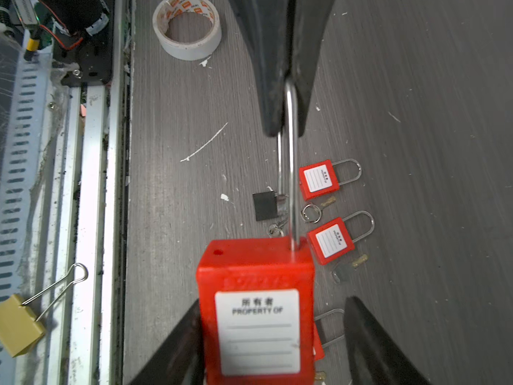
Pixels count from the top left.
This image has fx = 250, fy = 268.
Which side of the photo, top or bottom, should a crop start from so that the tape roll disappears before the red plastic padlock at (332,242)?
top

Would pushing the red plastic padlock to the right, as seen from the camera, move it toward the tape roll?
no

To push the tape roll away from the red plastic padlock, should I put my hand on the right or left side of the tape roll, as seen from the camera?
right

